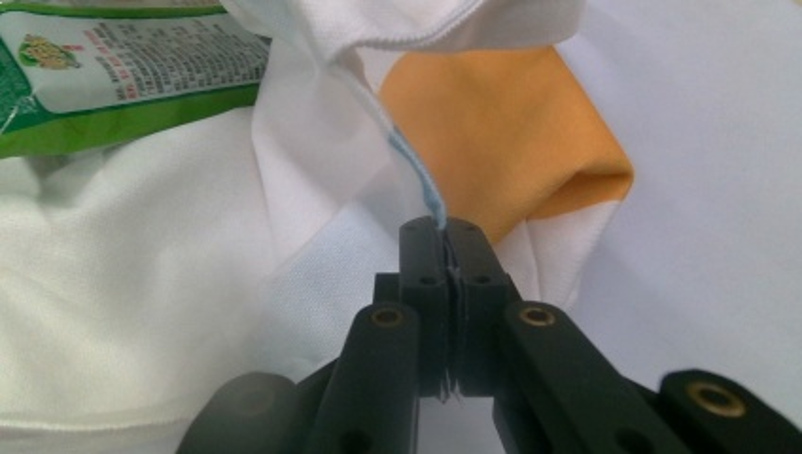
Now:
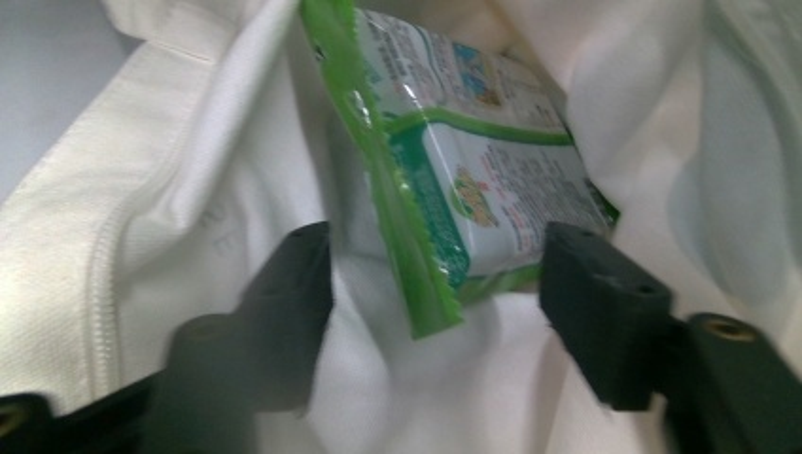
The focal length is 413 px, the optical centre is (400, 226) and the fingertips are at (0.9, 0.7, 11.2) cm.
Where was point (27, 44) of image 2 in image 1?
out of view
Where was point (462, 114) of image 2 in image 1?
[59, 5]
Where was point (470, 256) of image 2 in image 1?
[34, 91]
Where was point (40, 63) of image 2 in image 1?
out of view
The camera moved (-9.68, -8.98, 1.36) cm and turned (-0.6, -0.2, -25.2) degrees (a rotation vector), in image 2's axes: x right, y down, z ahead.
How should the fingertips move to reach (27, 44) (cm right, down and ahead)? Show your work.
Match in image 1: out of view, so can't triangulate
Depth ≈ 19.5 cm
Right of the camera = (x - centre x) * depth / focal length = (27 - 400) * 19.5 / 413 = -17.6 cm
Down from the camera = (y - centre y) * depth / focal length = (44 - 226) * 19.5 / 413 = -8.6 cm
Offset = (right, down, depth) - fingertips = (-17.6, -8.6, 19.5) - (0.9, 0.7, 11.2) = (-18.5, -9.3, 8.3) cm
Would the fingertips close on that exact spot? no
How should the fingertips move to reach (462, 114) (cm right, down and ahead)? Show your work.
Match in image 1: (59, 5)
Lens distortion: small
Without the rotation = (59, 5) rotated by (0.6, 0.2, 25.2) degrees = (187, -125)
Parallax in x = 187 - 462 = -275 px
Pixels from centre = 187 - 400 = -213 px
Depth = (focal length * move right - pixels from centre * move ahead) / parallax = (413 * (-9.68) - (-213) * 1.36) / (-275) = (-3997.84 - (-289.68)) / (-275) = -3708.16 / (-275) = 13.5 cm
Right of the camera = (x - centre x) * depth / focal length = (462 - 400) * 13.5 / 413 = 2.0 cm
Down from the camera = (y - centre y) * depth / focal length = (114 - 226) * 13.5 / 413 = -3.7 cm
Offset = (right, down, depth) - fingertips = (2.0, -3.7, 13.5) - (0.9, 0.7, 11.2) = (1.1, -4.4, 2.3) cm
Would the fingertips close on that exact spot? no
